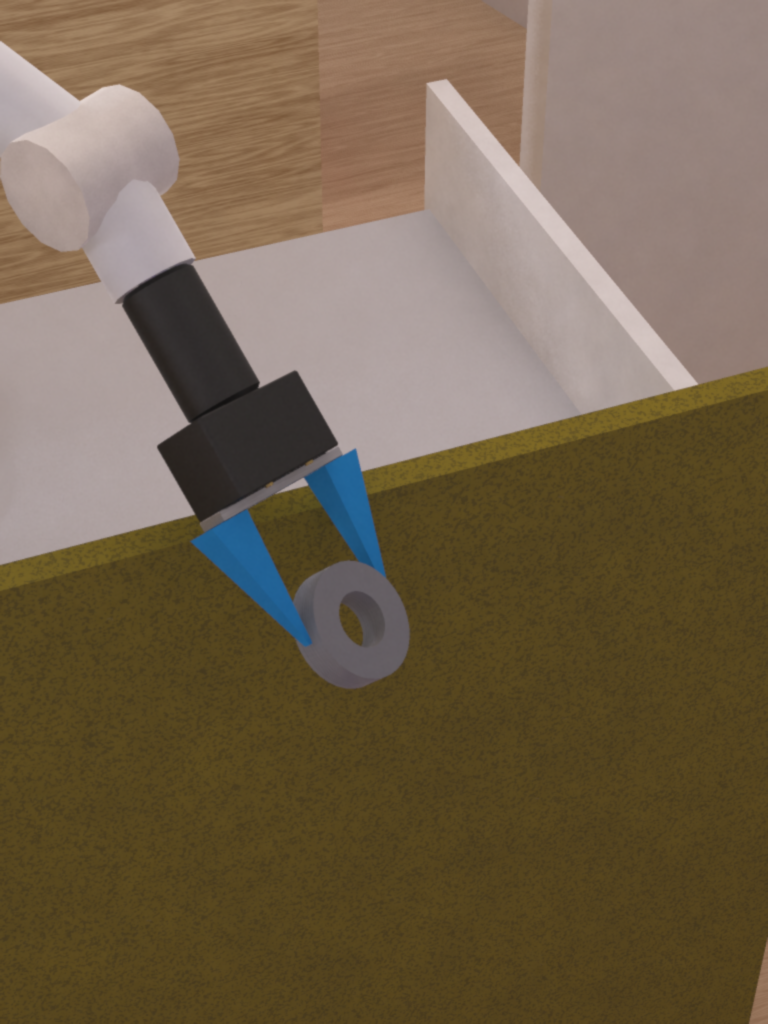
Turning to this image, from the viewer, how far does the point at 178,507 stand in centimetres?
158.0

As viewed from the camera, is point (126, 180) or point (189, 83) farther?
point (189, 83)

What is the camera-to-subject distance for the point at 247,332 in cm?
175.1

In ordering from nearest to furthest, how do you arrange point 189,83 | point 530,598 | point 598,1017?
point 530,598
point 598,1017
point 189,83

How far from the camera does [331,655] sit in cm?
105.2

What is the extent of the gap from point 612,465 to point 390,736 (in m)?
0.232

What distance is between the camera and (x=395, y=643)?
42.72 inches

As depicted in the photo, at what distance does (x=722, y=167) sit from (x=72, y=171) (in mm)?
1395

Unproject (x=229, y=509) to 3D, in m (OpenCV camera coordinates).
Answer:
(-0.081, -0.001, 1.042)

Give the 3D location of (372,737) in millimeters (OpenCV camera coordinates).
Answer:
(-7, 144, 1270)

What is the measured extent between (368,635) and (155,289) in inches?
8.68

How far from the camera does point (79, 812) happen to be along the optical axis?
121.0cm

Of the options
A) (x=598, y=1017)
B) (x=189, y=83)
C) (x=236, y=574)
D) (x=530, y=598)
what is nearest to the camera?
(x=236, y=574)

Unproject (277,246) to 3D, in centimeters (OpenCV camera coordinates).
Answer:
(-9.9, -24.6, 184.9)

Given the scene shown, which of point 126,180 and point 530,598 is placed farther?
point 530,598

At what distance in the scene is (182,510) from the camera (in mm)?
1578

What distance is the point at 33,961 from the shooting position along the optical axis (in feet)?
4.217

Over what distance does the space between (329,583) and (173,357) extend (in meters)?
0.146

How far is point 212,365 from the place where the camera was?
105.6 centimetres

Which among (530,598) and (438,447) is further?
(438,447)

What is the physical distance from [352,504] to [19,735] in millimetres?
238

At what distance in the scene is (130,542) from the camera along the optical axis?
1.101 m

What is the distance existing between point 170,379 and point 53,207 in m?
0.109
